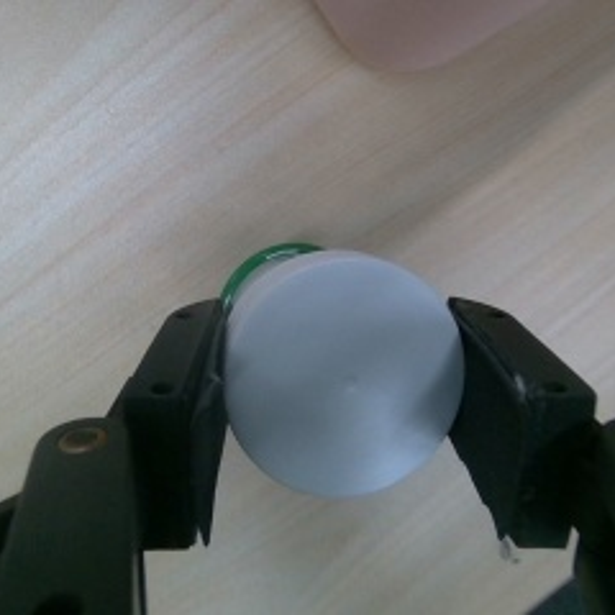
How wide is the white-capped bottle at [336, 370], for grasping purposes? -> approximately 4 cm
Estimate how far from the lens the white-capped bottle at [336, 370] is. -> approximately 8 cm
